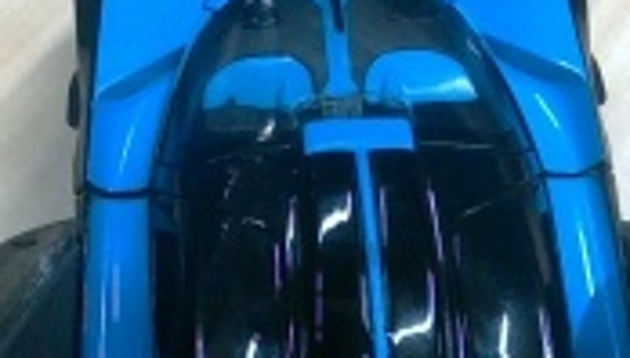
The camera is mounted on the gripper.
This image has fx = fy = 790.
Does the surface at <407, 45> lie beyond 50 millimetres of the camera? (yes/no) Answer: yes
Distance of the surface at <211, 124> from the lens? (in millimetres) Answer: about 89 millimetres
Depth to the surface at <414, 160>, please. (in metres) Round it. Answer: about 0.09 metres
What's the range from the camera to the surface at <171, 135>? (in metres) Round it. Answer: about 0.09 metres
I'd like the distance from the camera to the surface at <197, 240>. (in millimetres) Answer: about 84 millimetres
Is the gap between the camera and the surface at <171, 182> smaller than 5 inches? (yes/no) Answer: yes
